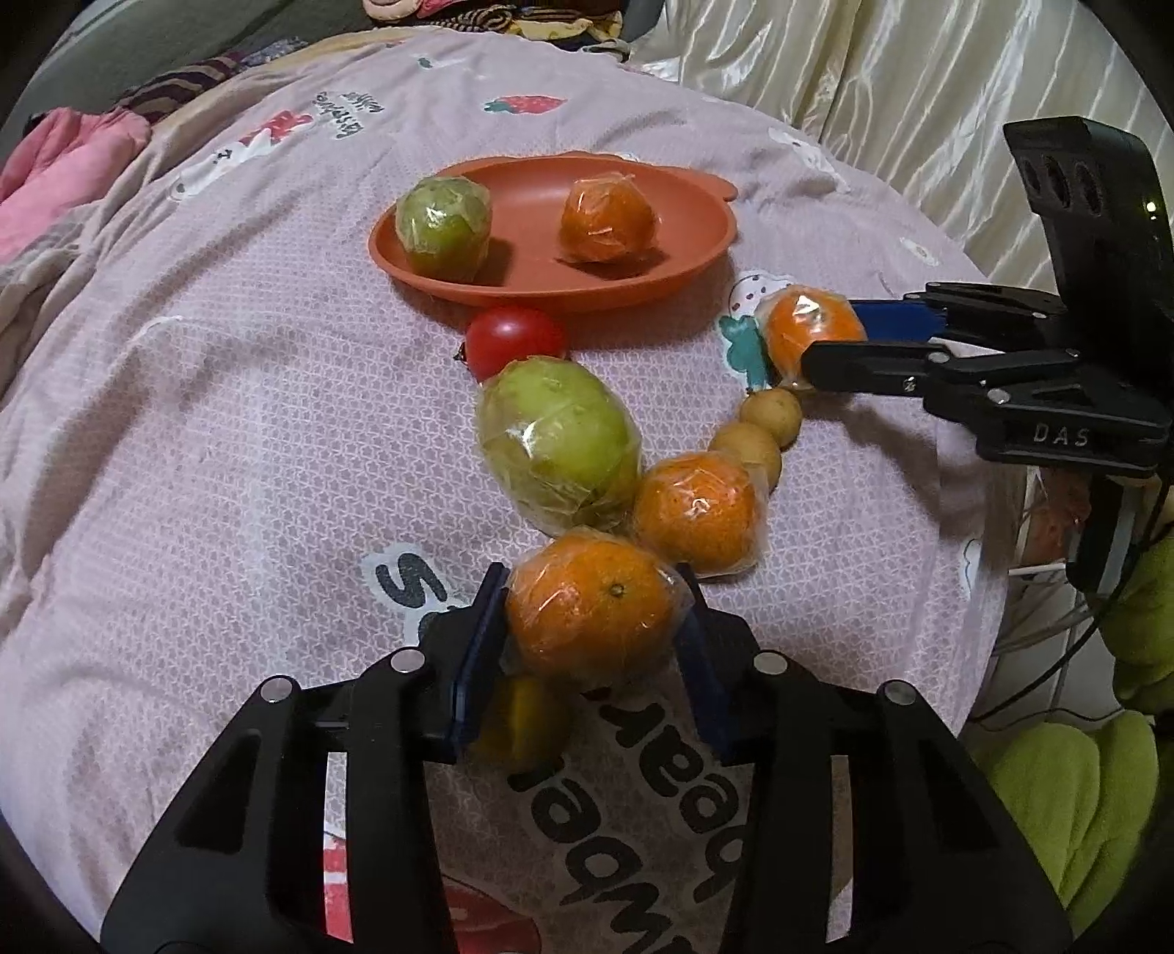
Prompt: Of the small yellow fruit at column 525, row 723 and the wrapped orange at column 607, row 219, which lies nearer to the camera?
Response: the small yellow fruit

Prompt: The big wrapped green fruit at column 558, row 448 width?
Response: 1.5 in

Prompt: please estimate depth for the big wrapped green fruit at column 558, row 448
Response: 4.3 in

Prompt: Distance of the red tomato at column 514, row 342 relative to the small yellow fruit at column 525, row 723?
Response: 4.2 in

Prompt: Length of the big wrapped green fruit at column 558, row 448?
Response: 2.1 in

